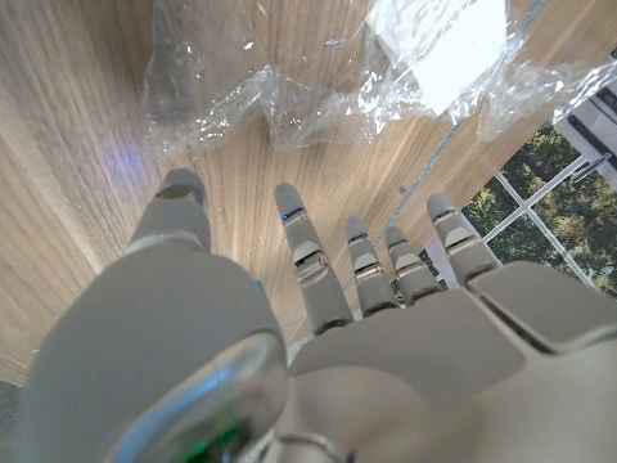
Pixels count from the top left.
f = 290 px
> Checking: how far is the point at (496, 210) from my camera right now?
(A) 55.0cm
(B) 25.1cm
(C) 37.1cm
(A) 55.0cm
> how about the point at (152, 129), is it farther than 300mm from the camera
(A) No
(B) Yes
(A) No
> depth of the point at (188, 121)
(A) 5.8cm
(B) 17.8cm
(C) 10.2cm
(B) 17.8cm
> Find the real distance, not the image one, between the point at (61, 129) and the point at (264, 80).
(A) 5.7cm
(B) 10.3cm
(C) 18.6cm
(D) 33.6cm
(B) 10.3cm
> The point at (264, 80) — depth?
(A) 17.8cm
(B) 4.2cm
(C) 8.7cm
(A) 17.8cm
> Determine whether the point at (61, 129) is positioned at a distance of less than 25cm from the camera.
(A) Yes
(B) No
(A) Yes
